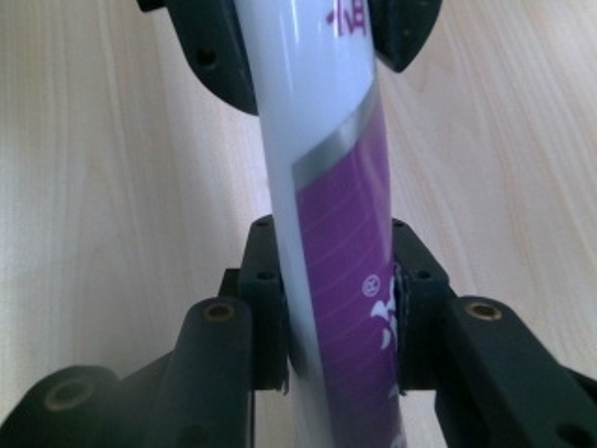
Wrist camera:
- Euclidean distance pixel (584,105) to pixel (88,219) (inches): 10.3
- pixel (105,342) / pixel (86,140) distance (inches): 3.7
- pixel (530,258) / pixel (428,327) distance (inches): 5.6
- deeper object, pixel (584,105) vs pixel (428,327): pixel (584,105)
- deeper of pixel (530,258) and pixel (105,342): pixel (530,258)
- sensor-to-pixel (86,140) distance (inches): 7.3
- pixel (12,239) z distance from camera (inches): 6.7
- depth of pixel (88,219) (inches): 6.9
